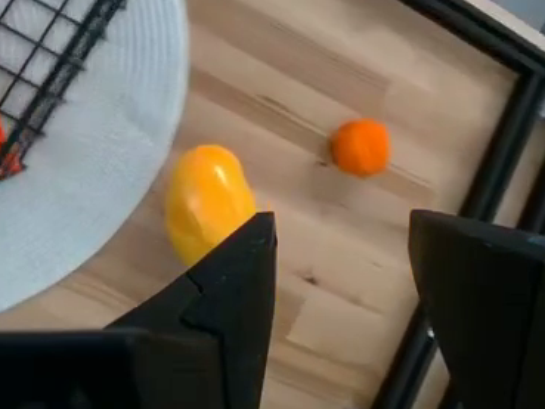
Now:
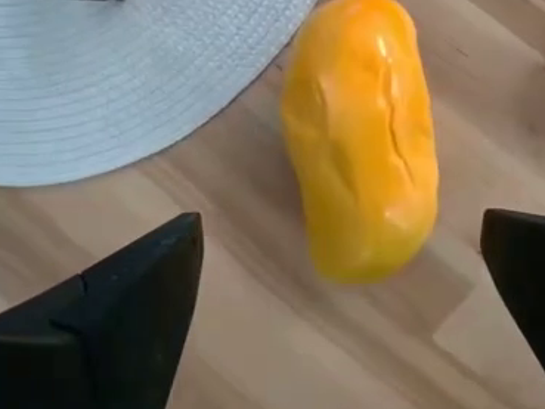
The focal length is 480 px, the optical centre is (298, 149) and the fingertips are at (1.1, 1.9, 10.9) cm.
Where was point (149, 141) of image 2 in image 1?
[67, 263]
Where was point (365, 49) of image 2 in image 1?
[214, 183]
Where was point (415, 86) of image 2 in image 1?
[246, 196]
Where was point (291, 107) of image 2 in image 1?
[175, 225]
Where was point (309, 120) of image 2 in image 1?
[189, 232]
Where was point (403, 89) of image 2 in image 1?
[240, 200]
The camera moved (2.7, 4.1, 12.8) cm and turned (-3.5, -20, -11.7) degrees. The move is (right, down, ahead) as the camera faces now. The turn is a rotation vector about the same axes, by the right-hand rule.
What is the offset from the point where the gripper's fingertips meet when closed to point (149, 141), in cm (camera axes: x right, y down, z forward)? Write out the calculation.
Same point in image 1: (67, 263)
Lens distortion: small
With the camera's turn undone = (67, 263) rotated by (3.5, 20, 11.7) degrees = (237, 195)
Shift in x = 237 - 149 = 88 px
Pixels from centre = 237 - 298 = -61 px
Depth = (focal length * move right - pixels from centre * move ahead) / shift = (480 * 2.7 - (-61) * 12.8) / 88 = (1296 - (-780.8)) / 88 = 2076.8 / 88 = 23.6 cm
Right of the camera = (x - centre x) * depth / focal length = (149 - 298) * 23.6 / 480 = -7.3 cm
Down from the camera = (y - centre y) * depth / focal length = (141 - 149) * 23.6 / 480 = -0.4 cm
Offset = (right, down, depth) - fingertips = (-7.3, -0.4, 23.6) - (1.1, 1.9, 10.9) = (-8.4, -2.3, 12.7) cm
Would closing now pinch that exact spot? no
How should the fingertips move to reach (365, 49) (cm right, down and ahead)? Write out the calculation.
Same point in image 1: (214, 183)
Lens distortion: small
With the camera's turn undone = (214, 183) rotated by (3.5, 20, 11.7) degrees = (380, 153)
Shift in y = 153 - 49 = 104 px
Pixels from centre = 153 - 149 = 4 px
Depth = (focal length * move down - pixels from centre * move ahead) / shift = (480 * 4.1 - 4 * 12.8) / 104 = (1968 - 51.2) / 104 = 1916.8 / 104 = 18.4 cm
Right of the camera = (x - centre x) * depth / focal length = (365 - 298) * 18.4 / 480 = 2.6 cm
Down from the camera = (y - centre y) * depth / focal length = (49 - 149) * 18.4 / 480 = -3.8 cm
Offset = (right, down, depth) - fingertips = (2.6, -3.8, 18.4) - (1.1, 1.9, 10.9) = (1.5, -5.7, 7.5) cm
Would closing now pinch that exact spot? no
